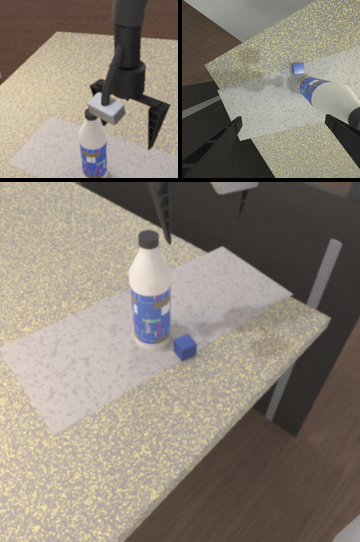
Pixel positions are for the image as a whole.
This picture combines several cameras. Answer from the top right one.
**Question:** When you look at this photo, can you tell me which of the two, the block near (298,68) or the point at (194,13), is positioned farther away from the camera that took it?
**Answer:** The point at (194,13).

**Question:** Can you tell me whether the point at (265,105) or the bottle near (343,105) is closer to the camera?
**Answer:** The bottle near (343,105).

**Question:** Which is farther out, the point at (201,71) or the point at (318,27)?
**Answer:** The point at (201,71).

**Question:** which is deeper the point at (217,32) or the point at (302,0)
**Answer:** The point at (217,32).

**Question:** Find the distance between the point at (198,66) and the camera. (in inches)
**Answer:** About 44.5in.

